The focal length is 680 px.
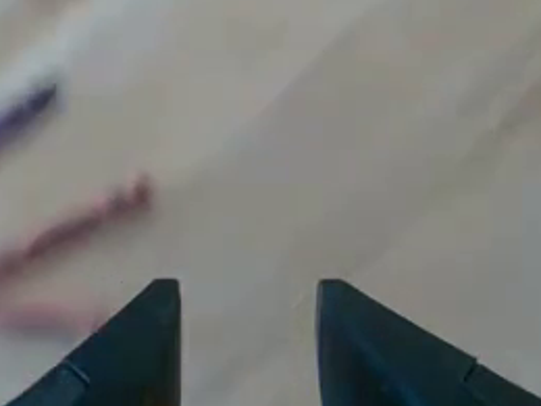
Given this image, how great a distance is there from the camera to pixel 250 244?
0.802ft

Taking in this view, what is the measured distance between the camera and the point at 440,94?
0.252 m

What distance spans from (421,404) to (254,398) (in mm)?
171

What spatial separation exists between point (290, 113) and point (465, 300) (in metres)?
0.090

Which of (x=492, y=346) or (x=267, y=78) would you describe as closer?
(x=492, y=346)

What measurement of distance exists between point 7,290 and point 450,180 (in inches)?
6.60

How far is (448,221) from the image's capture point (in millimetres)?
240

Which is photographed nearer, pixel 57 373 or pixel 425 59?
pixel 57 373

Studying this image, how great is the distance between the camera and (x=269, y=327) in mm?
237

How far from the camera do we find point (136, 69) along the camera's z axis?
265 mm

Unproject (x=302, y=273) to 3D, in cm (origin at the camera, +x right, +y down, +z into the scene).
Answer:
(1.1, 2.5, 24.1)

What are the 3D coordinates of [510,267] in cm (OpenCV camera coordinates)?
(7.9, 2.2, 23.5)

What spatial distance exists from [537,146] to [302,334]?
104 millimetres

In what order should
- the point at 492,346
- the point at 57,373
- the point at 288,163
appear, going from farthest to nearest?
the point at 288,163, the point at 492,346, the point at 57,373

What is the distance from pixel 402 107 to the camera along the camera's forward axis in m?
0.252

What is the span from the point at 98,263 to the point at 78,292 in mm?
13

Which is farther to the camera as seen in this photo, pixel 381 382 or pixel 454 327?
pixel 454 327

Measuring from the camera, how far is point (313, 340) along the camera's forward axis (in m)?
0.235

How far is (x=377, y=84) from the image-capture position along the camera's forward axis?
255 millimetres

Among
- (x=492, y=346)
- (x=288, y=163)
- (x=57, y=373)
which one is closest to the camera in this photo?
(x=57, y=373)

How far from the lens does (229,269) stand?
243 millimetres

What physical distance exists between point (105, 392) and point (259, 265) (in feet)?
0.582

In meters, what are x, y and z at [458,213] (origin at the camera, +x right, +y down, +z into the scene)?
(0.064, 0.004, 0.241)
